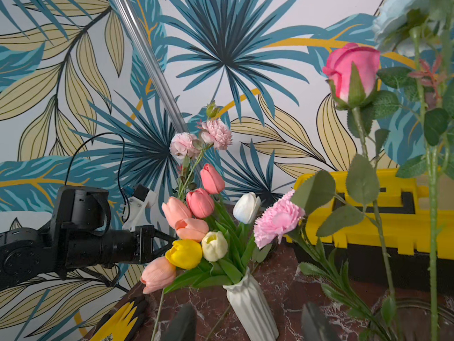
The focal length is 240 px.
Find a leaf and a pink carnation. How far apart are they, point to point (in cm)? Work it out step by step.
Leaf: pixel (33, 87), depth ≈ 59.1 cm
Pink carnation: pixel (279, 219), depth ≈ 21.9 cm
Offset in the image plane ≈ 62.1 cm
Depth offset = 59.1 - 21.9 = 37.2 cm
Distance = √(offset in the image plane² + depth offset²) = √(62.1² + 37.2²) = 72.4 cm
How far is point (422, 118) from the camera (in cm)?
23.1
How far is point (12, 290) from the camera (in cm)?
59.1
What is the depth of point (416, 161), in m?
0.23
